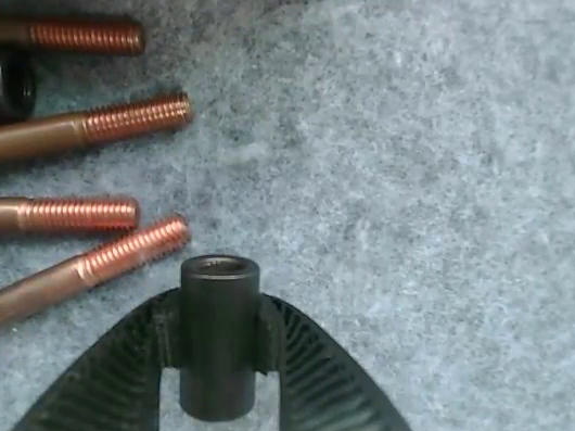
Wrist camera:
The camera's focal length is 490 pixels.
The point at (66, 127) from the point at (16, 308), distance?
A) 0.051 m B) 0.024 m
A
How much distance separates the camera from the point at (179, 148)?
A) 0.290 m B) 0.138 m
B
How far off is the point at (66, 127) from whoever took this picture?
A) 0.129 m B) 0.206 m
A
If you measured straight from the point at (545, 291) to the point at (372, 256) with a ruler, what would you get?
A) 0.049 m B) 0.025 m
A
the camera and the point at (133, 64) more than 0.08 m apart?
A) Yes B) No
A
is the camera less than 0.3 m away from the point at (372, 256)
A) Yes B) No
A
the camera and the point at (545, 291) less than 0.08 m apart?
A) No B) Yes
A
